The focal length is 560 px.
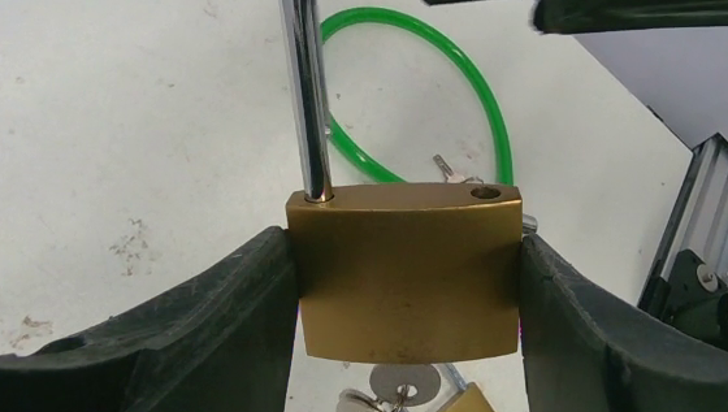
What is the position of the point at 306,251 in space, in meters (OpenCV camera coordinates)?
(-0.013, 0.011, 0.136)

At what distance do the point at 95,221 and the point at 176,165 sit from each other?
0.063 metres

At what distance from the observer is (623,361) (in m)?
0.064

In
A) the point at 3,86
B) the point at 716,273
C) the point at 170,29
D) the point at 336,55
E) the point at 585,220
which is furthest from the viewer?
the point at 716,273

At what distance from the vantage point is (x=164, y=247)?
384 millimetres

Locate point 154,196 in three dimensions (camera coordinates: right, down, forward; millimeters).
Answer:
(-139, -7, 394)

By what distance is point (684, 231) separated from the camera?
583 mm

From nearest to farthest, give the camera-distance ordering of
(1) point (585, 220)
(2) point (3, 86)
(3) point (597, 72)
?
(2) point (3, 86), (1) point (585, 220), (3) point (597, 72)

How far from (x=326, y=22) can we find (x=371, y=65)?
2.12 inches

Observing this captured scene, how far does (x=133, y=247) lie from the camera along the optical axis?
1.237ft

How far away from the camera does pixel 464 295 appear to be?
0.133 meters

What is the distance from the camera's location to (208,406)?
0.087 meters

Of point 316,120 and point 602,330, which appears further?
point 316,120

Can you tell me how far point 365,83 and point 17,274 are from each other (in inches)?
11.52

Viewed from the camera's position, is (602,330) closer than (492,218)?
Yes

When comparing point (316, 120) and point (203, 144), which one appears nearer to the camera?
point (316, 120)

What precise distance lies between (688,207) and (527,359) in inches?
23.06

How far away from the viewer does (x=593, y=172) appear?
1.861ft

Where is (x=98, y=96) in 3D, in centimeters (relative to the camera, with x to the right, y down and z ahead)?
(-18.3, -7.6, 40.6)

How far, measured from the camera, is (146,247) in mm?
380

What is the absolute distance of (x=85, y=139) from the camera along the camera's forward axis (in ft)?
1.287

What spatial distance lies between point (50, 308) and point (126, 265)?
0.151ft

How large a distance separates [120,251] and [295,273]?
0.274 metres
